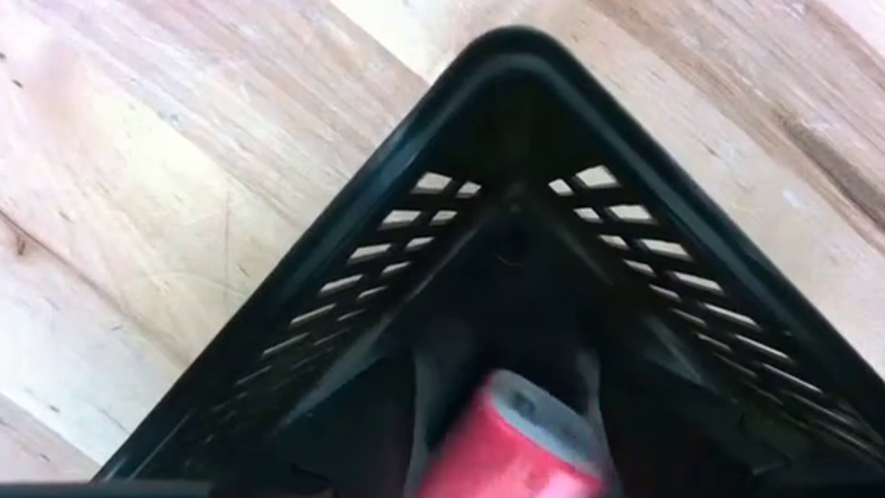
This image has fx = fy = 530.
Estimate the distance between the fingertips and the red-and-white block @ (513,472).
0.020 metres away.

